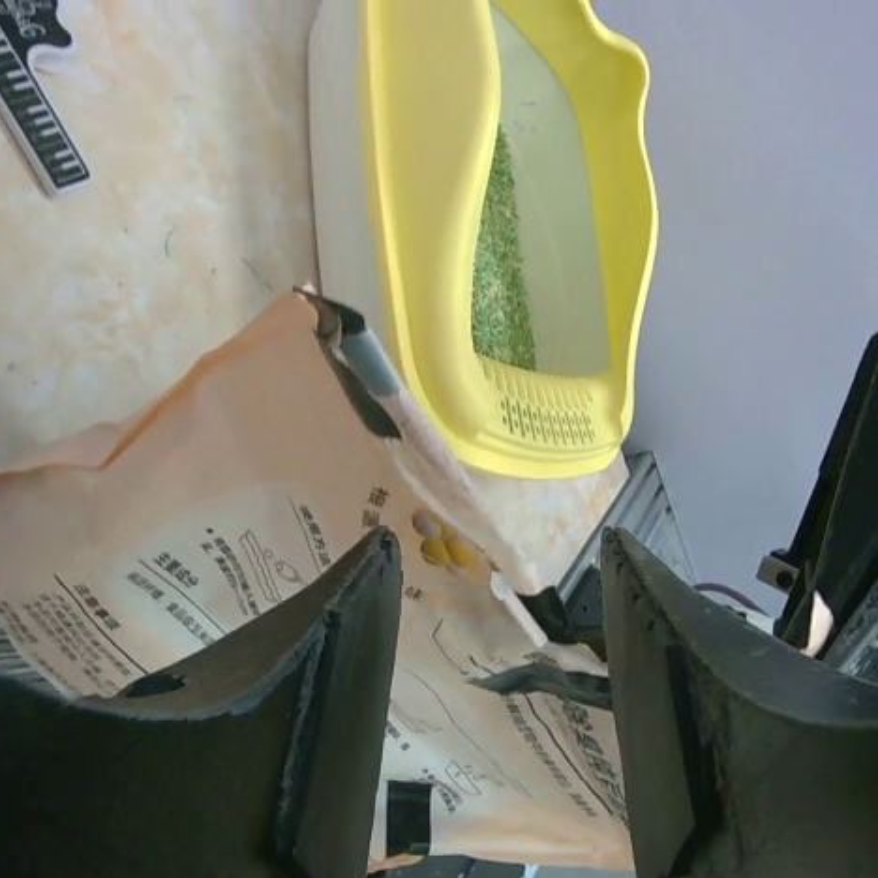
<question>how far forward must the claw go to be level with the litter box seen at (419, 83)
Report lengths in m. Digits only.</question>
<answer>0.329</answer>
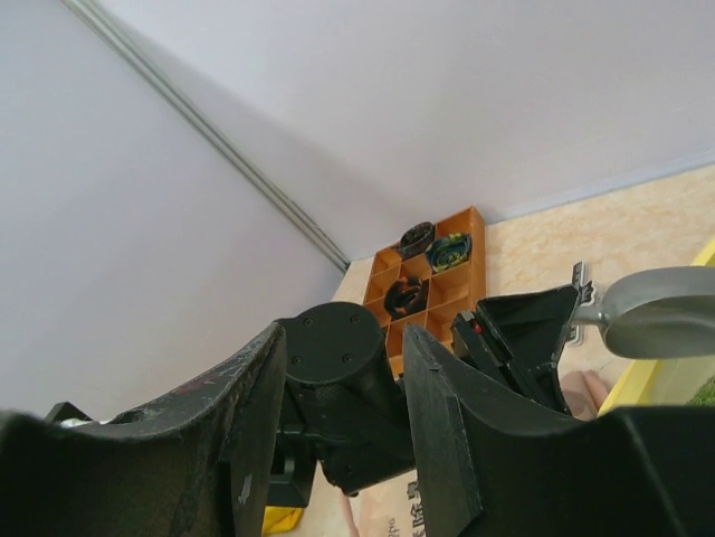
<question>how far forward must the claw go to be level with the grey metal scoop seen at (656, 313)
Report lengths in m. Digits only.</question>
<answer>0.085</answer>
